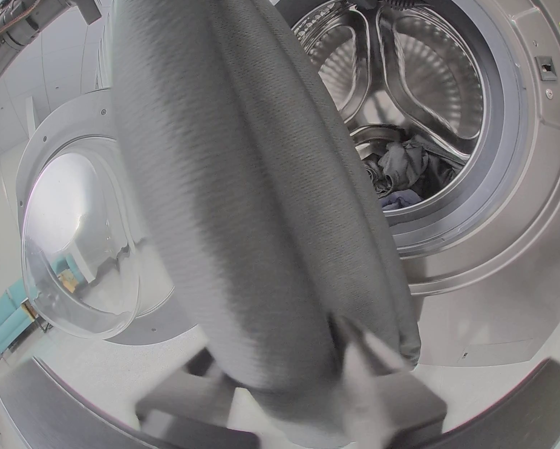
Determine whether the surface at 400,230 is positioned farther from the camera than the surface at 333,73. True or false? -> false
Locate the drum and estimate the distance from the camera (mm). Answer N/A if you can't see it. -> 403,167, 255mm
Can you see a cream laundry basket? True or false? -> false
